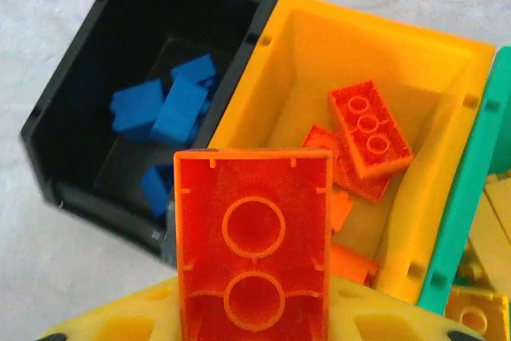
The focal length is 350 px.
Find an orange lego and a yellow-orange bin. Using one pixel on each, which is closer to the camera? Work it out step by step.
Orange lego: pixel (252, 260), depth ≈ 6.5 cm
Yellow-orange bin: pixel (323, 57), depth ≈ 23.1 cm
Compare the depths: 6.5 < 23.1
Closer to the camera: orange lego
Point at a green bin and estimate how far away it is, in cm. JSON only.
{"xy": [465, 207], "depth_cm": 15.9}
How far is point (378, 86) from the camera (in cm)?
23.5
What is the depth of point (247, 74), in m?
0.196
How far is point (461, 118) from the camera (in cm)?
17.0
